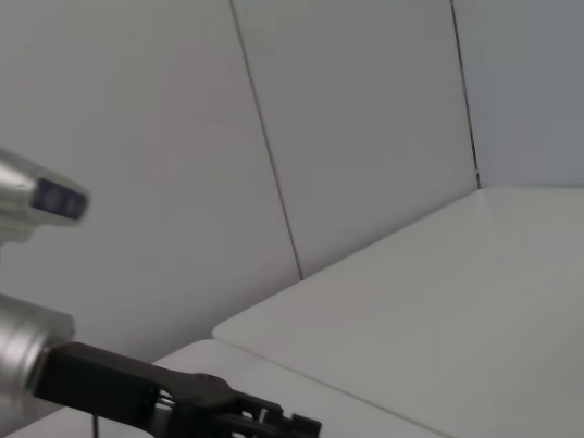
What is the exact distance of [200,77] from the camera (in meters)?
0.84

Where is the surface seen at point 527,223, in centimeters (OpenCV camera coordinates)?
(33.7, 0.6, 93.3)

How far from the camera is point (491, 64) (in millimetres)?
1036

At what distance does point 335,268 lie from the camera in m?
0.96

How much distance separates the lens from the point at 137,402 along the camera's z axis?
0.41 metres

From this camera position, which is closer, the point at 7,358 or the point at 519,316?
the point at 7,358

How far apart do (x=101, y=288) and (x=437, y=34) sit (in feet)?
2.08

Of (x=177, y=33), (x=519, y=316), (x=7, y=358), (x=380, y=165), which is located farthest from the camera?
(x=380, y=165)

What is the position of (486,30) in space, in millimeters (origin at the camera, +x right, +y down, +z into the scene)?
(301, -290, 1021)

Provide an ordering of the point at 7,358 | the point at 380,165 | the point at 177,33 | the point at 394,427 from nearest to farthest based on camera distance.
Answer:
1. the point at 7,358
2. the point at 394,427
3. the point at 177,33
4. the point at 380,165

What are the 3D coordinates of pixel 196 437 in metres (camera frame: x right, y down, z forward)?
(-0.058, 0.133, 0.402)

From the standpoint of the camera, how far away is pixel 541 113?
100.7cm

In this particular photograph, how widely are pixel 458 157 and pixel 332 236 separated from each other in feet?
0.92

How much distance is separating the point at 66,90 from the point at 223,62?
0.20 m

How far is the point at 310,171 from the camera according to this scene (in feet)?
3.12

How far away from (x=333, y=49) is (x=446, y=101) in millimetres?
238

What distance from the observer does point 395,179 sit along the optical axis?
1.04 meters

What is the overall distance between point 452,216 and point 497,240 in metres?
0.15

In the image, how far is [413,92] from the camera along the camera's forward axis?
102.9 centimetres

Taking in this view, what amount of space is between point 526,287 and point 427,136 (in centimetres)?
38.8

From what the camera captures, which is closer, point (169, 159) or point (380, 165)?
point (169, 159)

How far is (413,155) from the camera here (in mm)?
1051

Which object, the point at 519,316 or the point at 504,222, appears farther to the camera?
the point at 504,222
